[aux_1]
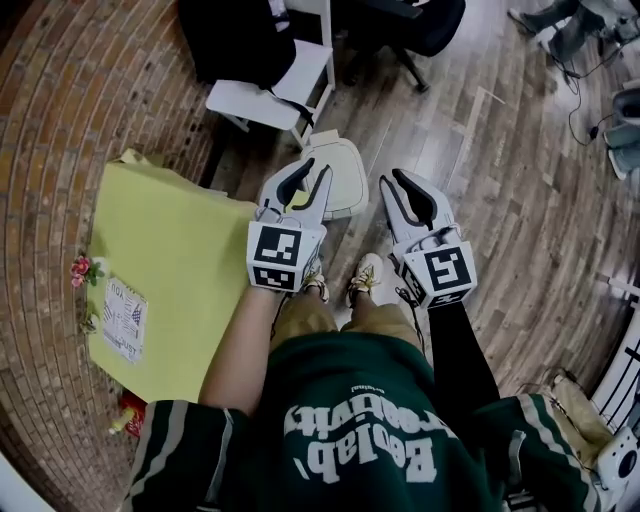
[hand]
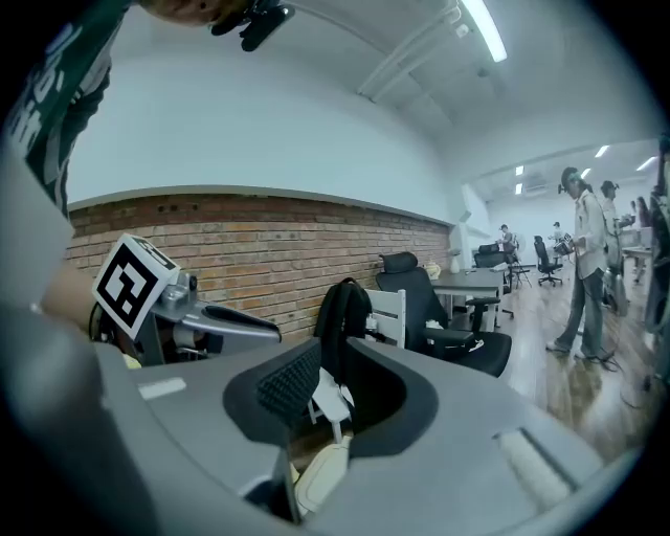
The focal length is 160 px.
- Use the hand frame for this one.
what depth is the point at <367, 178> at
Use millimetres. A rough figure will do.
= 1090
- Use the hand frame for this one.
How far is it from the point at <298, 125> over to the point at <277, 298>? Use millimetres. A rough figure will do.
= 1092
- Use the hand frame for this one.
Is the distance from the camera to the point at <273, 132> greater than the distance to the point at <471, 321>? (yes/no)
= no
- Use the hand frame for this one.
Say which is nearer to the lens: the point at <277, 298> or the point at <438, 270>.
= point at <277, 298>
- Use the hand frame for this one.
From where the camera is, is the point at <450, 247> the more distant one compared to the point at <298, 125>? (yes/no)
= yes
